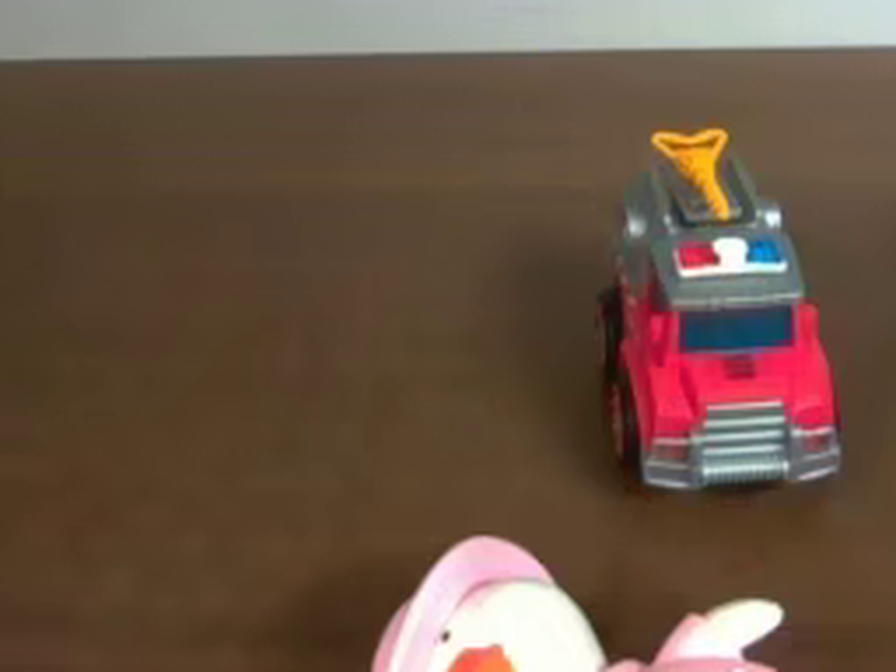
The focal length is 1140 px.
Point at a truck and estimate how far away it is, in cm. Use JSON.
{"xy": [712, 372], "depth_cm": 32.4}
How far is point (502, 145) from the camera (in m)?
0.537
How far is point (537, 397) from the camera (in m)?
0.379
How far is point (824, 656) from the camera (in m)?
0.286
